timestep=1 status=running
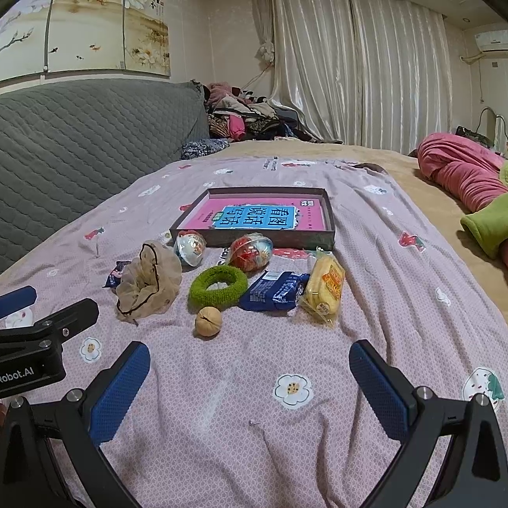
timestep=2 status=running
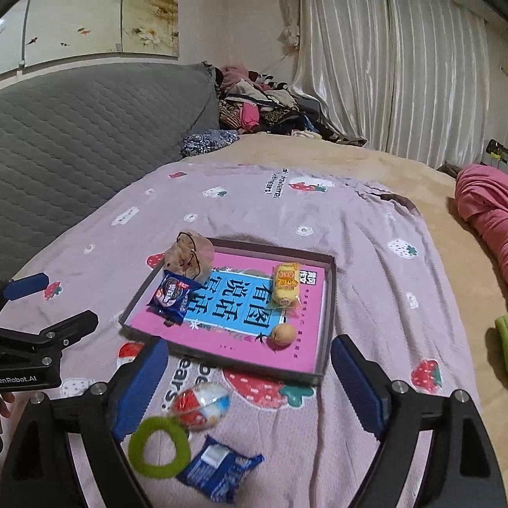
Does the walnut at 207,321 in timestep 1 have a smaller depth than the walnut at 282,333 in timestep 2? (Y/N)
Y
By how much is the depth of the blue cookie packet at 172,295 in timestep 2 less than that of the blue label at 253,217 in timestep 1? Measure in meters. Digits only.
0.14
